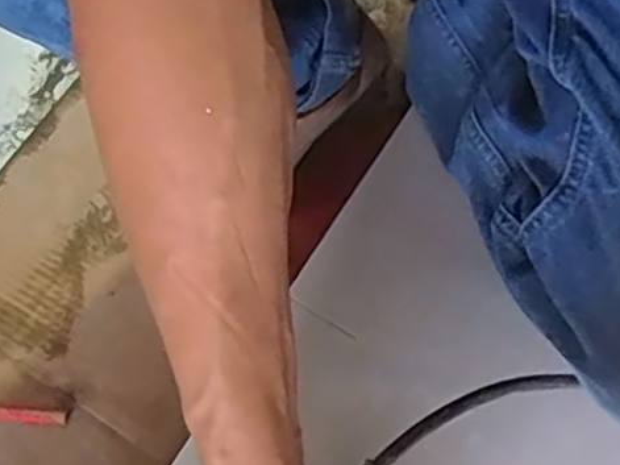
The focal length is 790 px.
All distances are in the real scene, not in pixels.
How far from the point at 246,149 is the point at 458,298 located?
0.488m

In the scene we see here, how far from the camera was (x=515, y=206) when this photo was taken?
0.388 metres

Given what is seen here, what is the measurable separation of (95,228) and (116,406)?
0.142 meters

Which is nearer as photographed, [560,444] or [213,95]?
[213,95]

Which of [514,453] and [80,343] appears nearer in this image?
[514,453]

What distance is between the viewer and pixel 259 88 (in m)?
0.298

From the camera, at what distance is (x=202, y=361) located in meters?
0.305

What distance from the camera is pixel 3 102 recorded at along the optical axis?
0.663m

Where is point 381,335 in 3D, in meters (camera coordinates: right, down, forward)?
(0.065, 0.094, 0.750)

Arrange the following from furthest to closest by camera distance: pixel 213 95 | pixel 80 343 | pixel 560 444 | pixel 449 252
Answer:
1. pixel 449 252
2. pixel 80 343
3. pixel 560 444
4. pixel 213 95

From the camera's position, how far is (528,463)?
1.598ft

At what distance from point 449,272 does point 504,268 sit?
0.375m

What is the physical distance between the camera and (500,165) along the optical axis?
41.7 cm

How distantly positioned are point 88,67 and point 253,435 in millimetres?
154

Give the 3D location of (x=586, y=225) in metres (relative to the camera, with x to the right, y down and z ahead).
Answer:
(0.116, -0.003, 0.342)

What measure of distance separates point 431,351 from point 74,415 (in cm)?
33.7

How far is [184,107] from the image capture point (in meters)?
0.286

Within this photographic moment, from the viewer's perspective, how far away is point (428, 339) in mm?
744

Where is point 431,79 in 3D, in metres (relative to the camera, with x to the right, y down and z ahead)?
(0.076, -0.098, 0.505)

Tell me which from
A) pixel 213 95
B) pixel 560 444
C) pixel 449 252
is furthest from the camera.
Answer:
pixel 449 252

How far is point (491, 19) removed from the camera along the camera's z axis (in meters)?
0.485

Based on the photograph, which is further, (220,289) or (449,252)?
(449,252)

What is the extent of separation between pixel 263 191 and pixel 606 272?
0.146 m
